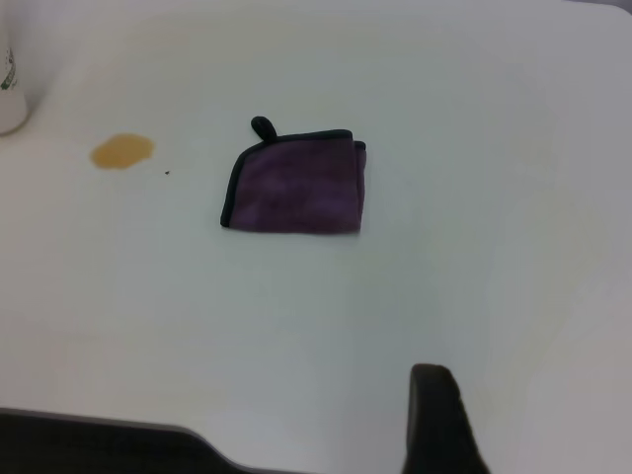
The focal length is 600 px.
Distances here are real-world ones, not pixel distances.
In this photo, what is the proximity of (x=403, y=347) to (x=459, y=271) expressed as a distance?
0.304 feet

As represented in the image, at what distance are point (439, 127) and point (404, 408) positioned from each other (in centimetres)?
30.4

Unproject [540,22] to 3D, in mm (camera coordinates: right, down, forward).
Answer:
(275, -264, 727)

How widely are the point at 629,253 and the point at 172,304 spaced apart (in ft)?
1.360

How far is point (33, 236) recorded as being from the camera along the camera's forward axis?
0.554 m

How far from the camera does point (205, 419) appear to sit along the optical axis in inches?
18.41

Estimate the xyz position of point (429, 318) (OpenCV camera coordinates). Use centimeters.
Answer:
(10.1, 6.6, 51.5)

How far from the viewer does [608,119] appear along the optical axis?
2.108 ft

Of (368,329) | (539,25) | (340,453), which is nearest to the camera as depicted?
(340,453)

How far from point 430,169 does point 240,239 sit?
0.668 feet

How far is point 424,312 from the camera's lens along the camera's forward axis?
0.518 m

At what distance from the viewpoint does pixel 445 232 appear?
56.3 centimetres

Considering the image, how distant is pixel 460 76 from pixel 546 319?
29.9cm

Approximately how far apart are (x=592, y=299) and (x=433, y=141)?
217 mm

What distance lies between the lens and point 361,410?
1.550 ft

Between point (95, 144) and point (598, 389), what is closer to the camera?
point (598, 389)

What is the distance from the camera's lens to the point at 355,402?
0.475 m

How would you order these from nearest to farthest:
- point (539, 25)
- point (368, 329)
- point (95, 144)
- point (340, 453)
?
point (340, 453) → point (368, 329) → point (95, 144) → point (539, 25)

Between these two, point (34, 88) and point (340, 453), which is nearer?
point (340, 453)

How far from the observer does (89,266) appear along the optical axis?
1.767 feet

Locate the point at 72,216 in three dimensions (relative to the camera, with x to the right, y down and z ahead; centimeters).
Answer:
(-22.3, -2.4, 56.7)

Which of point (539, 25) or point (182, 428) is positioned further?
point (539, 25)

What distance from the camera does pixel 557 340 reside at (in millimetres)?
507
